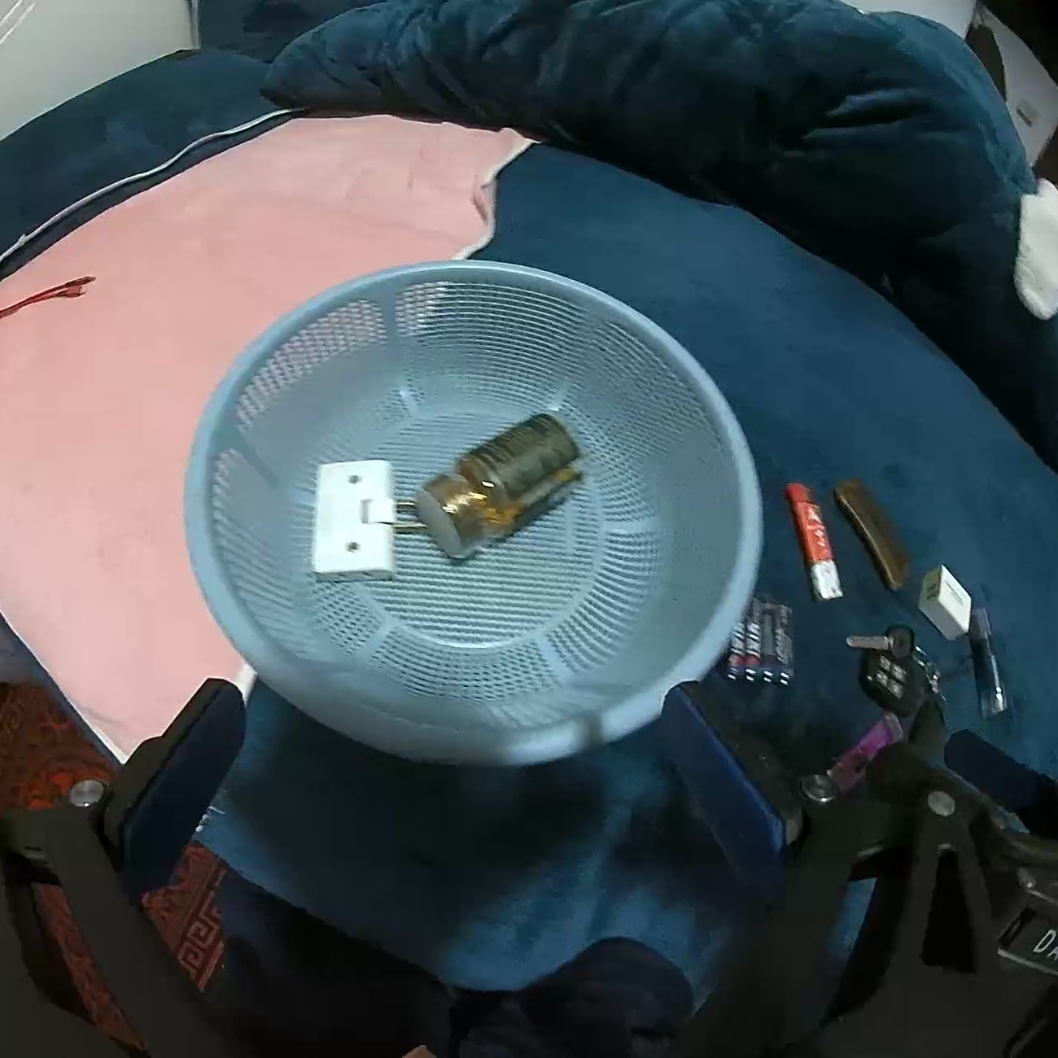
Is the white plug adapter at (x=353, y=522) too wide to fit in a gripper that opens to 10 centimetres?
=> no
Would the white plug adapter at (x=353, y=522) need to be nudged right or left to be horizontally centred in the image?
=> right
Picture-wise, does getting the pink towel at (x=136, y=326) to the white plug adapter at (x=353, y=522) require moving it down or up?
=> down
In the wrist camera image, does the brown case at (x=872, y=534) need to be moved right or left to be at the pink towel at (x=136, y=326)?
=> left
Reply with right or left: which side of the pink towel at (x=136, y=326) is the red lighter at (x=815, y=542) on in the image?
=> right
Measured from the pink towel at (x=136, y=326), is the red lighter at (x=815, y=542) up or down in the camera frame?
=> down
is the brown case at (x=872, y=534) down or up from the pink towel at (x=136, y=326) in the photo? one word answer
=> down
